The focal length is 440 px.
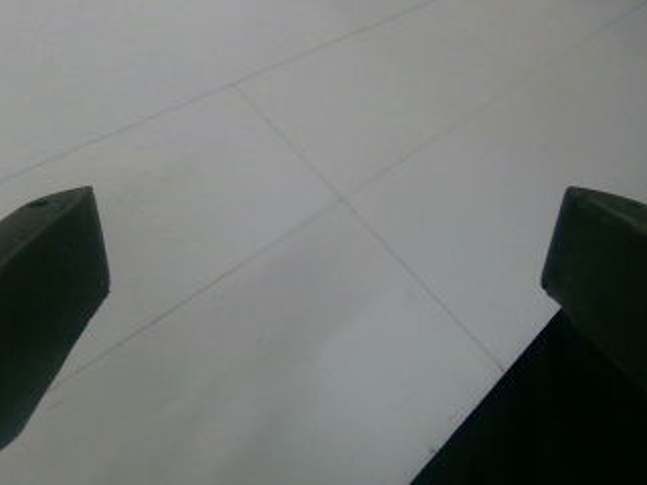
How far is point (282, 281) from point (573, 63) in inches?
11.25

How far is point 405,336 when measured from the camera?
195mm

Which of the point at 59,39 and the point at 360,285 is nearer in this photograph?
the point at 360,285

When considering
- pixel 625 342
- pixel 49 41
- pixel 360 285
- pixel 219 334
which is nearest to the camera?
pixel 625 342

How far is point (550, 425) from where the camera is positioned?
190mm

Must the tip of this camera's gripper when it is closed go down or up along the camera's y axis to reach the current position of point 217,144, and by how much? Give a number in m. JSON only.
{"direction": "up", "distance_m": 0.045}

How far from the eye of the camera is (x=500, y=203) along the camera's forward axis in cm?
24.7

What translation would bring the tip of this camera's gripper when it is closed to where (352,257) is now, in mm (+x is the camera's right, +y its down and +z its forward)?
(15, 12, 100)

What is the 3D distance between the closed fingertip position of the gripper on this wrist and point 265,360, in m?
0.087

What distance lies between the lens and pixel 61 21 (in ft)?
0.776

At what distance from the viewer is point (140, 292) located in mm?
175

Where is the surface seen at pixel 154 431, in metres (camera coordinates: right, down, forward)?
(-0.060, 0.067, 0.152)

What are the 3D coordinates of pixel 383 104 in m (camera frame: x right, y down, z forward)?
(0.035, -0.082, 0.263)

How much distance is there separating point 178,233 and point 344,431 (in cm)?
10.8

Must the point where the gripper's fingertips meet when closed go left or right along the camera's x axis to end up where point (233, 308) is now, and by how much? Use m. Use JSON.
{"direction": "left", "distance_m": 0.036}

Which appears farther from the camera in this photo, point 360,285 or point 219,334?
point 360,285

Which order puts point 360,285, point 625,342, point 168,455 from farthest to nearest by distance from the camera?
point 360,285 > point 168,455 > point 625,342

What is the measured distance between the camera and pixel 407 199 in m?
0.233

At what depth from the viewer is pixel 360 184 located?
23.0cm

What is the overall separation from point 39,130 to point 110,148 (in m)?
0.034

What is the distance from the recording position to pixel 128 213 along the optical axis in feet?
0.626

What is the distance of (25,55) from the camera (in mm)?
219

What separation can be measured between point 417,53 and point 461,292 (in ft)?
0.556

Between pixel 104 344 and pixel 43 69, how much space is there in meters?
0.153

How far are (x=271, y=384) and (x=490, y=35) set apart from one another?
29.4cm

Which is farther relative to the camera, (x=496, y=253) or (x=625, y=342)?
(x=496, y=253)

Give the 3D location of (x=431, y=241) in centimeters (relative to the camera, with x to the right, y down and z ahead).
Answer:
(5.4, 0.0, 22.3)
